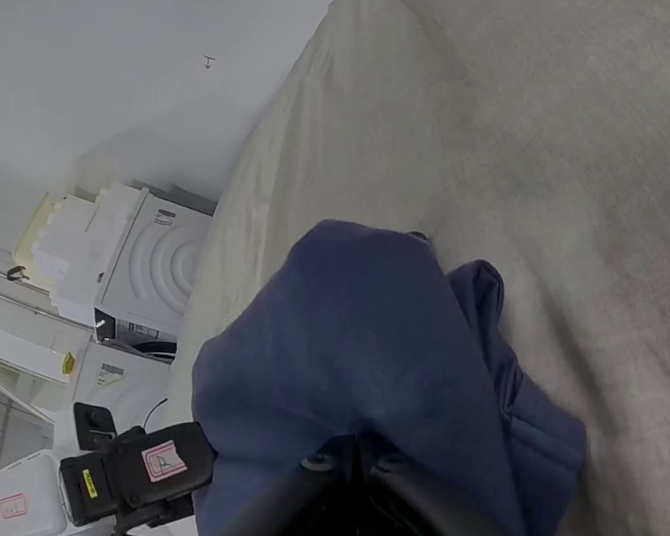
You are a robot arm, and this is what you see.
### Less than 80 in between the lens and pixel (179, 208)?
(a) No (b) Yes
b

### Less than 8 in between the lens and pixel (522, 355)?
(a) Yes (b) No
a

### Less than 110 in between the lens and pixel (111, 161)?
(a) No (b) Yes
b

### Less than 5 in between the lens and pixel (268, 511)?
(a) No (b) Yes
b

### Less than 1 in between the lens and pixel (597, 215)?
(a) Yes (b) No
b

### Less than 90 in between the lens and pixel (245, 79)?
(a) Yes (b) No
a

